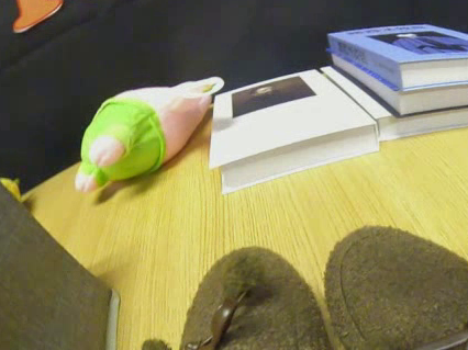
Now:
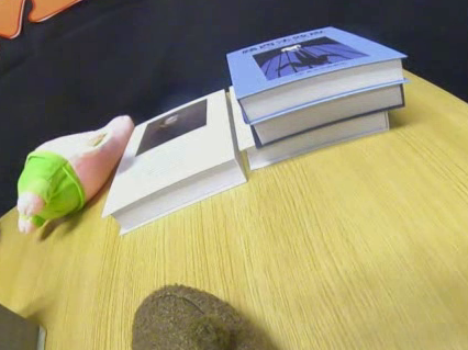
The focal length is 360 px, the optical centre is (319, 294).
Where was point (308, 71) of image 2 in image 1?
[453, 54]
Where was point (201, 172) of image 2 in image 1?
[331, 134]
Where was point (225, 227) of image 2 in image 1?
[372, 190]
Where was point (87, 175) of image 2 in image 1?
[172, 130]
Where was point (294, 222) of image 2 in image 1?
[453, 190]
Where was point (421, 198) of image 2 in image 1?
out of view
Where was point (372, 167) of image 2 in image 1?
out of view
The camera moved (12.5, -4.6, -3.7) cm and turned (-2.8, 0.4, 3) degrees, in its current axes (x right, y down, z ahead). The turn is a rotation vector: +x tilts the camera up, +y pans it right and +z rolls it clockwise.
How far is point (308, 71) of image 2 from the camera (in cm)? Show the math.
Match in image 1: (453, 54)
Lens distortion: too large to triangulate
Depth ≈ 27.2 cm
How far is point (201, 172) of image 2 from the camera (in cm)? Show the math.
Match in image 1: (331, 134)
Lens distortion: too large to triangulate
Depth ≈ 32.8 cm
